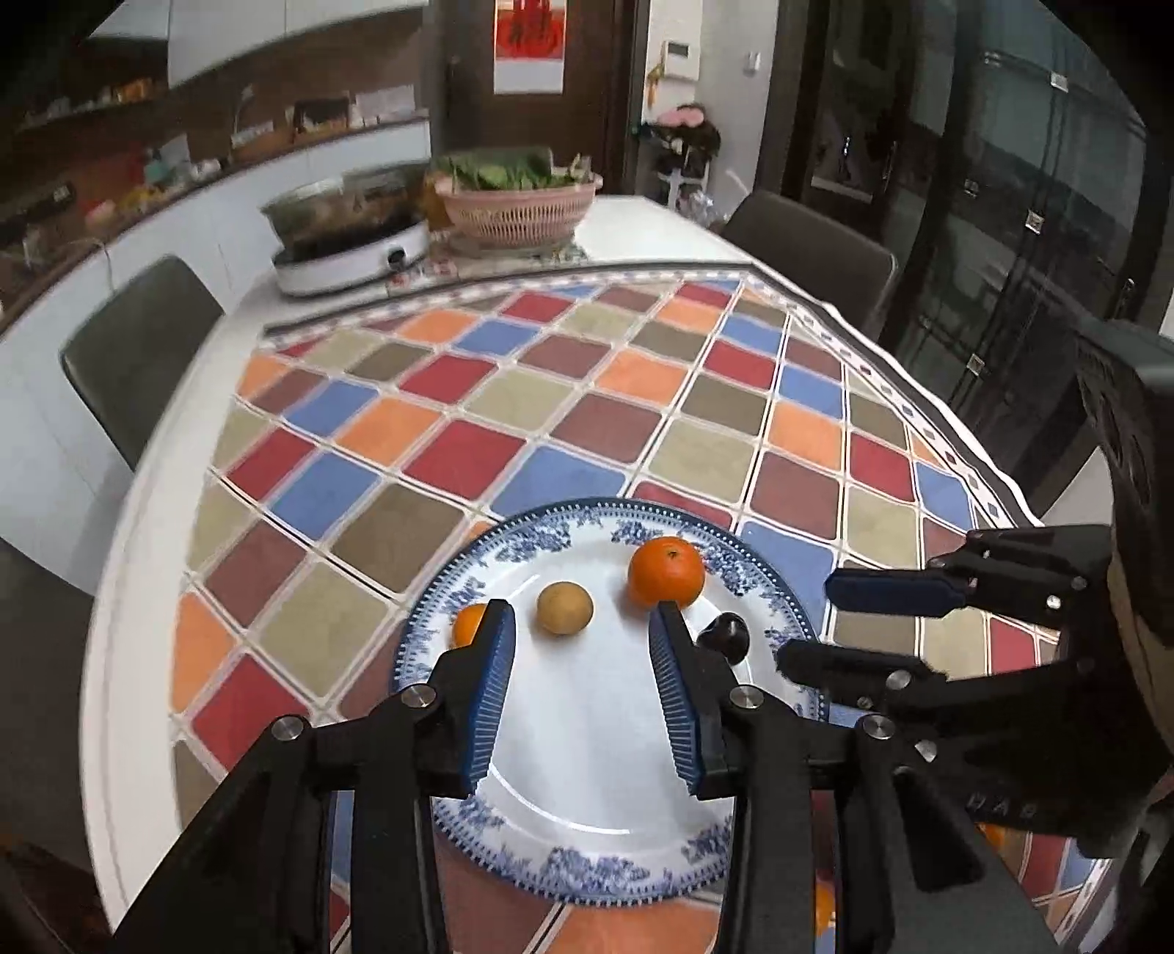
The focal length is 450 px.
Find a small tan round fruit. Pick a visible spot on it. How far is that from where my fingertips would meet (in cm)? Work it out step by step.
Where the fingertips would meet: at (581, 616), depth ≈ 13.1 cm
Small tan round fruit: at (564, 604), depth ≈ 21.5 cm
Forward = object depth - fingertip depth = 21.5 - 13.1 = 8.4 cm
Right of the fingertips ≈ -0.8 cm
Down from the fingertips ≈ 1.6 cm
Straight-line distance = sqrt(forward^2 + right^2 + down^2) = sqrt(8.4^2 + (-0.8)^2 + 1.6^2) = 8.6 cm
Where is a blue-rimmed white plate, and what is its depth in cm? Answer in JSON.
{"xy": [580, 813], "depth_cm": 16.5}
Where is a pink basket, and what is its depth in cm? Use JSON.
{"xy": [527, 216], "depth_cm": 50.5}
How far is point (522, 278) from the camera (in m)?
0.522
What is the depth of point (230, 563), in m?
0.238
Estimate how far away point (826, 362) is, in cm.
43.3
